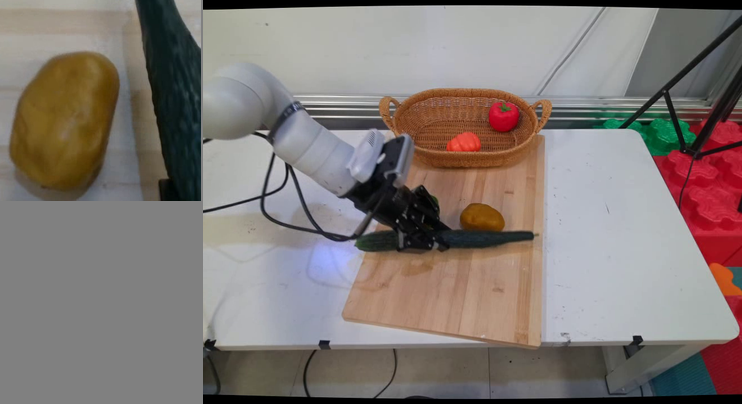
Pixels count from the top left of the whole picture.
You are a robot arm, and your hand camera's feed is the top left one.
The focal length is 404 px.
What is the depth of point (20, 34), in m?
0.324
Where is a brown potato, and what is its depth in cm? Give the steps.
Location: (64, 120)
Edges: (47, 188), (79, 51)
Size in the image = √((79 − 47)² + (188 − 51)²) = 141 px
Real size ≈ 8.7 cm
Depth = focal length × real size / size in the image = 404 × 8.7 / 141 = 24.9 cm
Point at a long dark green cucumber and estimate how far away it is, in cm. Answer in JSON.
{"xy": [190, 118], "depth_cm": 16.6}
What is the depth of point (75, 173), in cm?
23.7
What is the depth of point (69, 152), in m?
0.232
